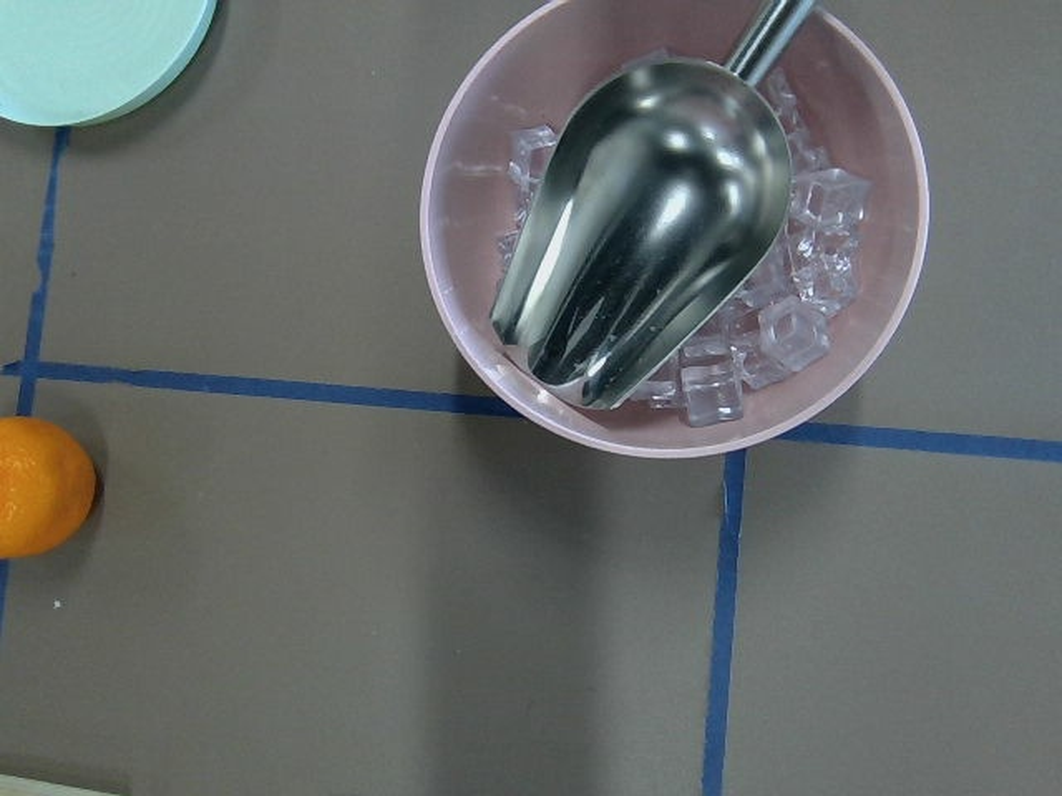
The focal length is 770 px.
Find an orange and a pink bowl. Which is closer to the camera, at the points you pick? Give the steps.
Orange: pixel (37, 486), depth: about 38.8 cm
Pink bowl: pixel (498, 100), depth: about 34.2 cm
Comparison: 34.2 < 38.8
Closer to the camera: pink bowl
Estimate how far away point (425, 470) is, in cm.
41.0
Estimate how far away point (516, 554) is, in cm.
40.0
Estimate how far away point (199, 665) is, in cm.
41.8
